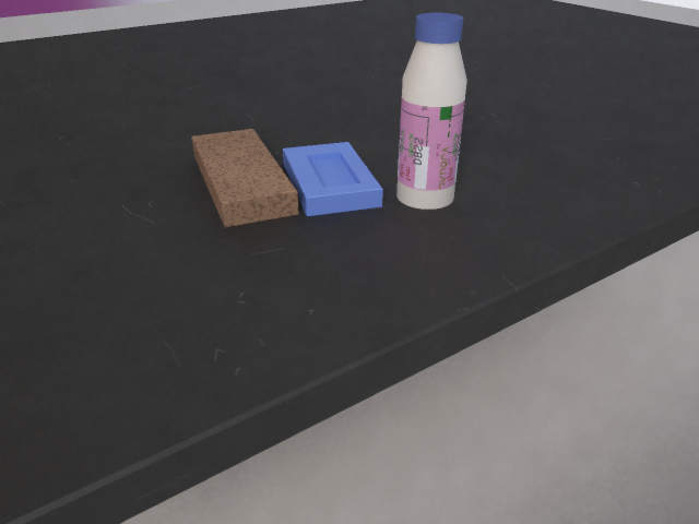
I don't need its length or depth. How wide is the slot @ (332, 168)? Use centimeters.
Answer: 2.8
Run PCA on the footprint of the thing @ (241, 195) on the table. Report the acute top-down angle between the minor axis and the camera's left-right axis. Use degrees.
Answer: 21
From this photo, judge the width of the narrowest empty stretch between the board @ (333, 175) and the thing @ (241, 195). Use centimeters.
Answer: 0.5
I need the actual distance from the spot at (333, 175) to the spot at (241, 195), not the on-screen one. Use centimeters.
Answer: 8.3
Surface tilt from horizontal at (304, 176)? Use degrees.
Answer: 1
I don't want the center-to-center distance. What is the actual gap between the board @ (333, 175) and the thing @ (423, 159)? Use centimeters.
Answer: 1.5
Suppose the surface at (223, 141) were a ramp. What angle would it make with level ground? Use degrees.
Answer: 0
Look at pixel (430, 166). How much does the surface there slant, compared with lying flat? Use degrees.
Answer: 90
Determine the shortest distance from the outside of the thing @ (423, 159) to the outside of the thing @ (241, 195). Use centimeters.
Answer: 7.7
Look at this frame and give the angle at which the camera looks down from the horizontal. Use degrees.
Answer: 33
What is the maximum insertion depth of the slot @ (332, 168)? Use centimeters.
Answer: 0.6
